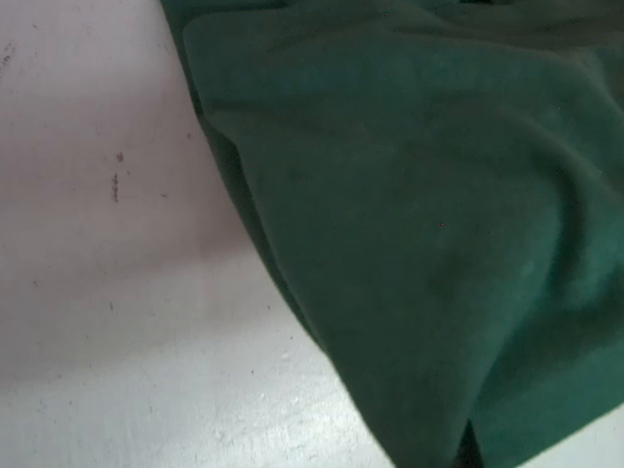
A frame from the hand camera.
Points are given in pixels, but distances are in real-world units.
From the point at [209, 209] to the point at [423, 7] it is 13.1 centimetres.
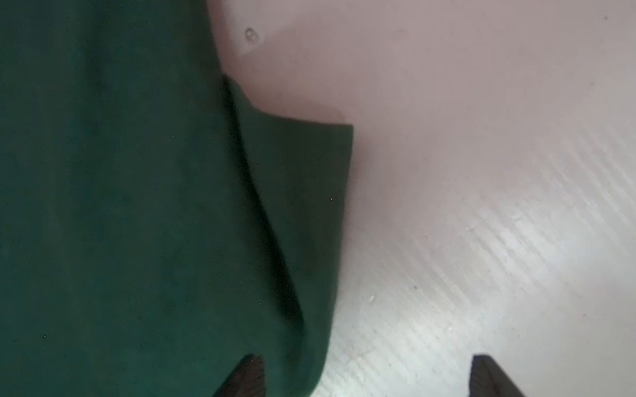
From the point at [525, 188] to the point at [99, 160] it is 15.0 centimetres.
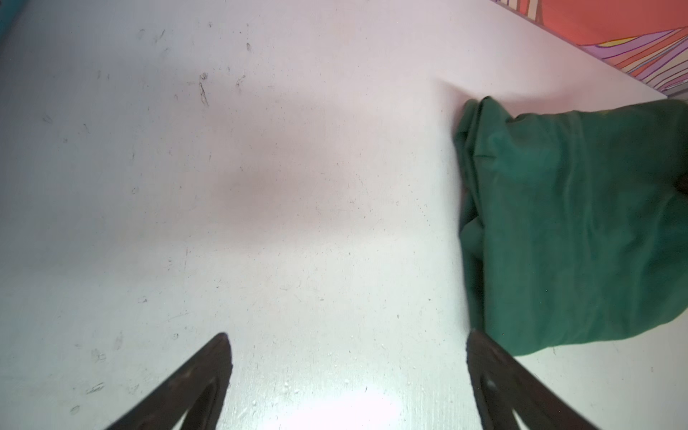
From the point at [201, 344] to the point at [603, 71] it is 65.3 centimetres.
